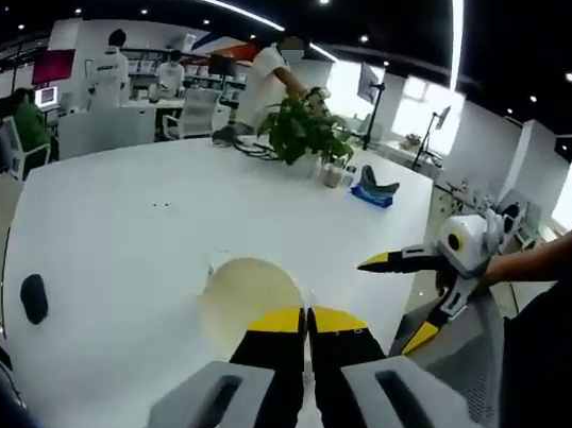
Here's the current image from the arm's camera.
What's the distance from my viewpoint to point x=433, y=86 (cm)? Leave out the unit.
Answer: 401.0
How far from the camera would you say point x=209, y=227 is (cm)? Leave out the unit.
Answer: 51.0
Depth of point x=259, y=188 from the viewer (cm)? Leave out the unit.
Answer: 75.5
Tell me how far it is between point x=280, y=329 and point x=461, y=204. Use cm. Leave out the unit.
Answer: 444.0
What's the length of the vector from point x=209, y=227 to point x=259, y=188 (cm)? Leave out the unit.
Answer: 28.7
